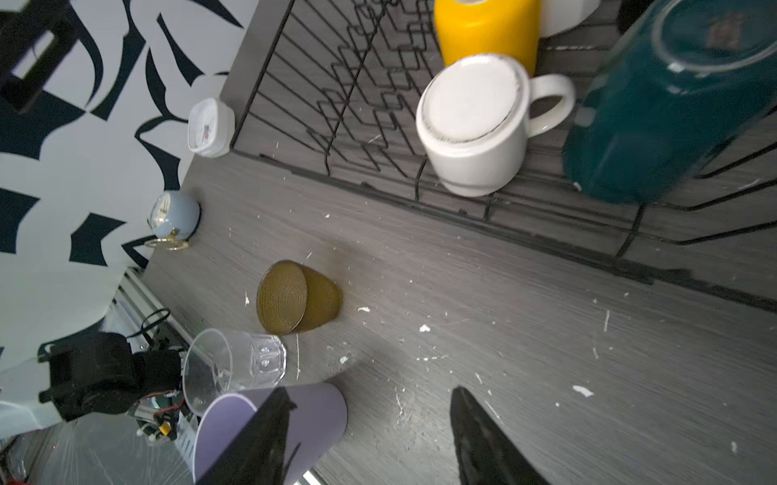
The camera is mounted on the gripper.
If the photo is rotated 90 degrees clockwise, which ends up farther left: the yellow mug at (478, 26) or the white ceramic mug at (476, 127)? Answer: the white ceramic mug
In an image editor, if I drag the white ceramic mug at (476, 127) horizontally until it overlaps the gripper, which direction, left or right, do I drag? Answer: left
Reading the picture as a north-up map, is the yellow mug at (478, 26) further south than the white ceramic mug at (476, 127)? Answer: no
